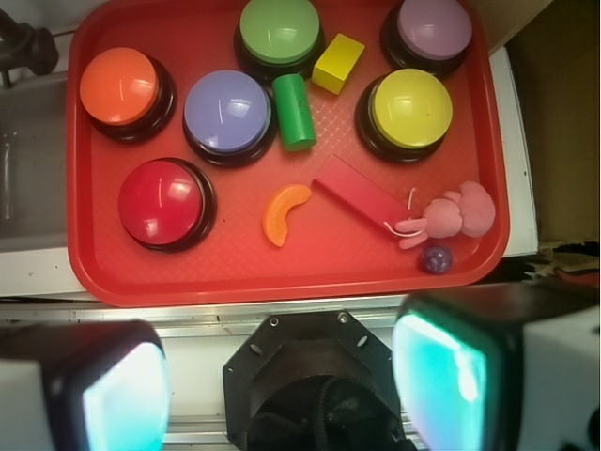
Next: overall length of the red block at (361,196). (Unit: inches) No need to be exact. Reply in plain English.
The physical length of the red block at (361,196) comes to roughly 3 inches.
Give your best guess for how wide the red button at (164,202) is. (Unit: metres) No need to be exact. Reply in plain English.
The red button at (164,202) is approximately 0.08 metres in width.
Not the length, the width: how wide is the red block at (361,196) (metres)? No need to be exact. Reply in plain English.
The red block at (361,196) is approximately 0.03 metres in width.
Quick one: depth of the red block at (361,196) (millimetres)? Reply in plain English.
The z-distance from the camera to the red block at (361,196) is 279 millimetres.
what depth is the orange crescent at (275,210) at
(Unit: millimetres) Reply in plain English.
In camera coordinates, the orange crescent at (275,210) has a depth of 277 millimetres.
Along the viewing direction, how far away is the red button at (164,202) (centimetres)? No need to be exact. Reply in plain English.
The range from the camera to the red button at (164,202) is 25 centimetres.
